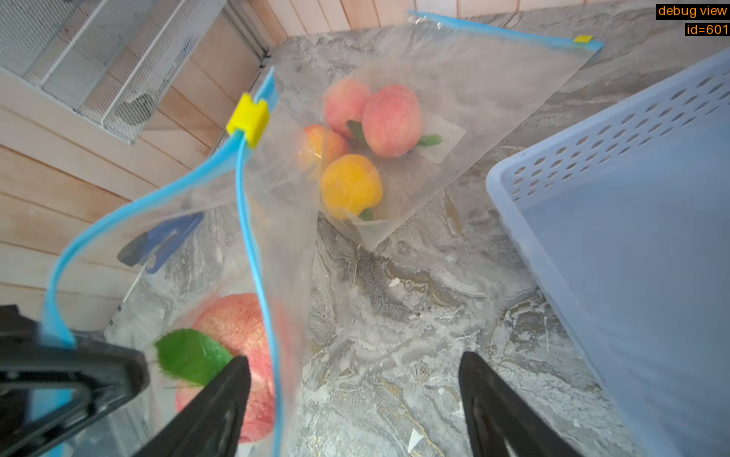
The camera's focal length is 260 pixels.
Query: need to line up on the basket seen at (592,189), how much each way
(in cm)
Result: 21.8 cm right, then 1.1 cm up
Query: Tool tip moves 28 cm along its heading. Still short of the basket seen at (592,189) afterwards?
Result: Nope
